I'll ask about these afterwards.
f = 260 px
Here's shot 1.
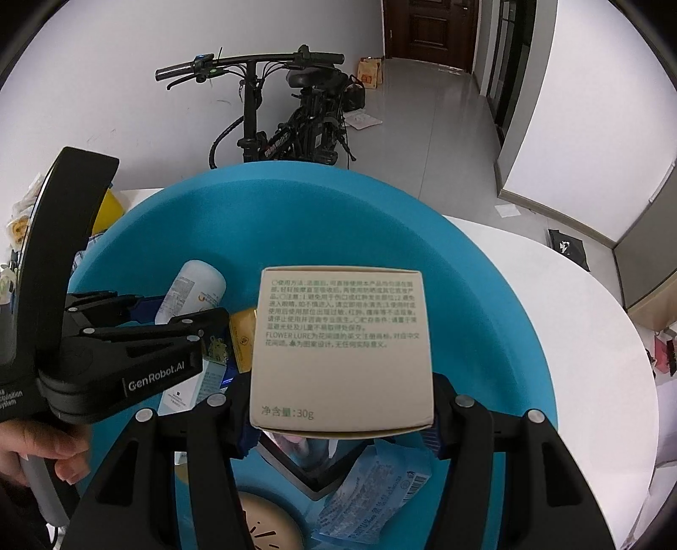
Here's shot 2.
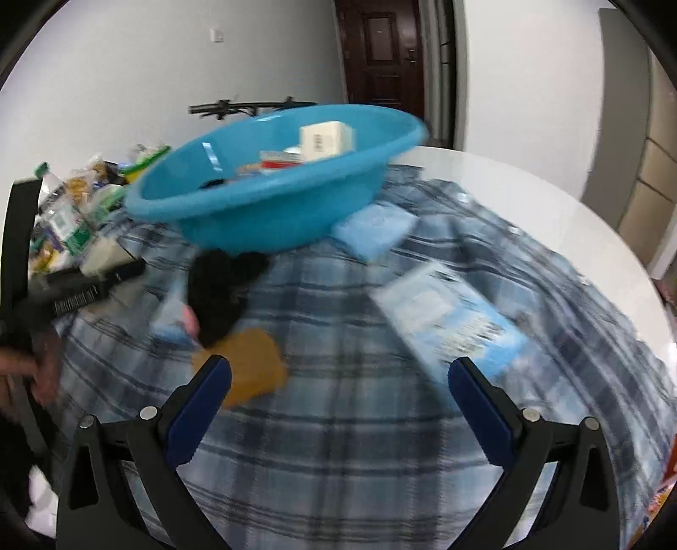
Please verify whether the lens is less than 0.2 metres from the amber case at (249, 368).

yes

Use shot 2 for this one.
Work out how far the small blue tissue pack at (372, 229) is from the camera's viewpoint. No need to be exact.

0.22 metres.

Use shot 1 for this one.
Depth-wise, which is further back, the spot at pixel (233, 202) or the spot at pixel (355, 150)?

The spot at pixel (355, 150).

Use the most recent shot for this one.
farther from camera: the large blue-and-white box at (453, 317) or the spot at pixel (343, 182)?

Probably the spot at pixel (343, 182).

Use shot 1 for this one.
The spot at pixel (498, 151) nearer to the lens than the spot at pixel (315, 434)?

no

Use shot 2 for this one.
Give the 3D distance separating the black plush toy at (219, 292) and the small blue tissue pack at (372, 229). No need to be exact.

approx 0.14 metres

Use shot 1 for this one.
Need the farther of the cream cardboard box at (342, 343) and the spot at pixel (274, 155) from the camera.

Looks like the spot at pixel (274, 155).

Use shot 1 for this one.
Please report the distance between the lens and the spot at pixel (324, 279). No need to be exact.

0.09 metres or so.

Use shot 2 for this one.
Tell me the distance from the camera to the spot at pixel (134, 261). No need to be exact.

The camera is 0.18 metres from the spot at pixel (134, 261).

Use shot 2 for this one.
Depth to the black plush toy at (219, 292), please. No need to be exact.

0.16 metres from the camera.

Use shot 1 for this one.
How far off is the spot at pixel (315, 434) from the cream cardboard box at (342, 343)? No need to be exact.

About 0.03 metres apart.

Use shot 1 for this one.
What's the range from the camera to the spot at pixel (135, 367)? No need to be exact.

Depth: 0.08 metres.

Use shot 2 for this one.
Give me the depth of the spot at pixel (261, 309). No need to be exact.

Roughly 0.20 metres from the viewpoint.

